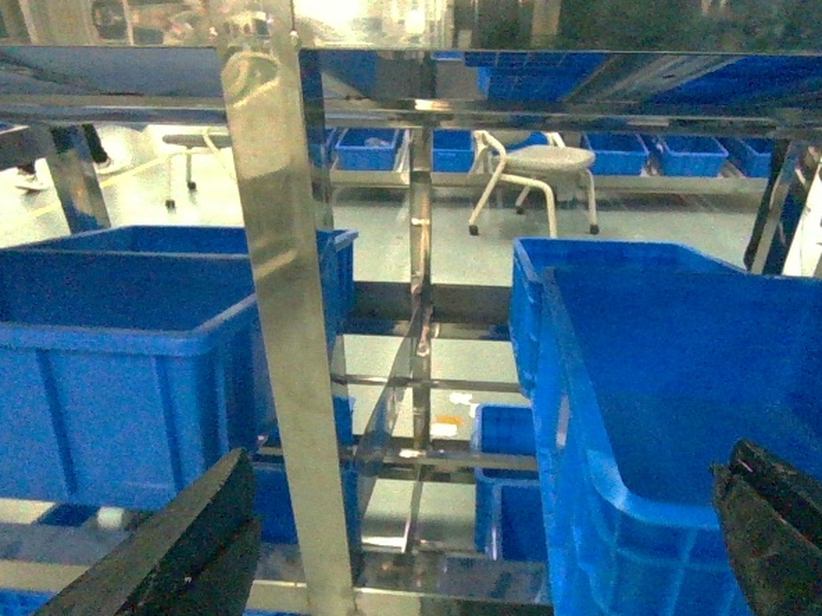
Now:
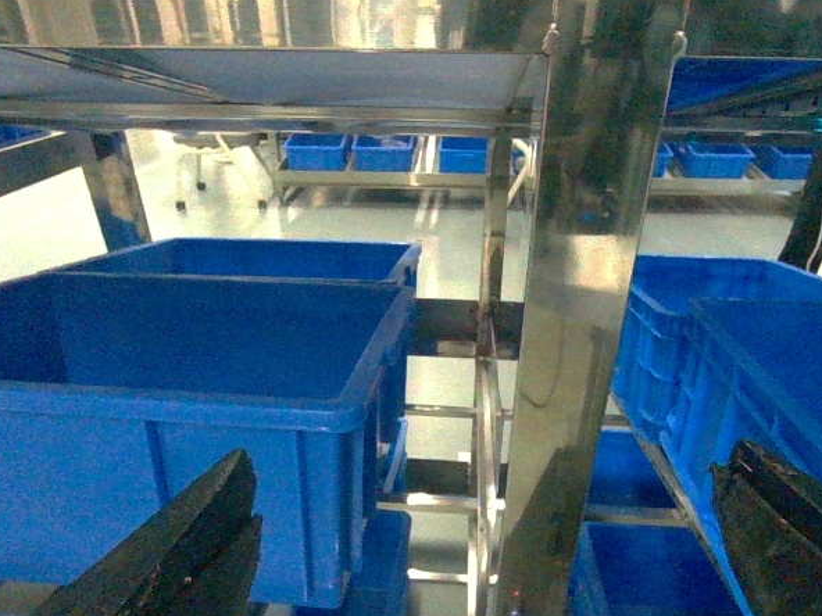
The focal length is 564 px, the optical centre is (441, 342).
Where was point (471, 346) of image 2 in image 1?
[408, 324]
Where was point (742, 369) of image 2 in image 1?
[554, 318]
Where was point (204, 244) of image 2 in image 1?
[158, 230]
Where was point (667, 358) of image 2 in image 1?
[537, 322]
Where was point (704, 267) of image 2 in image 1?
[621, 249]
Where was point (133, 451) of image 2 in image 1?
[31, 375]
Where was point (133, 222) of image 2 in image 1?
[94, 210]
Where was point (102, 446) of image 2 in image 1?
[5, 371]
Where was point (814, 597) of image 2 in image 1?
on the gripper
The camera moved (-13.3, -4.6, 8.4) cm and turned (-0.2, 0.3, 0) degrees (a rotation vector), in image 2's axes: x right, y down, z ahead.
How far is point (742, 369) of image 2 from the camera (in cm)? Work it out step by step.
Match in image 1: (554, 318)
Lens distortion: small
Without the rotation = (554, 318) rotated by (0.2, -0.3, 0) degrees = (551, 316)
Shift in x = 551 - 742 = -191 px
Pixels from centre = 551 - 441 = 110 px
Depth = (focal length * move right - pixels from centre * move ahead) / shift = (564 * (-13.3) - 110 * 8.4) / (-191) = (-7501.2 - 924) / (-191) = -8425.2 / (-191) = 44.1 cm
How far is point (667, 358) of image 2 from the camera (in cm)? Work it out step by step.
Match in image 1: (537, 322)
Lens distortion: small
Without the rotation = (537, 322) rotated by (0.2, -0.3, 0) degrees = (534, 320)
Shift in x = 534 - 667 = -133 px
Pixels from centre = 534 - 441 = 93 px
Depth = (focal length * move right - pixels from centre * move ahead) / shift = (564 * (-13.3) - 93 * 8.4) / (-133) = (-7501.2 - 781.2) / (-133) = -8282.4 / (-133) = 62.3 cm
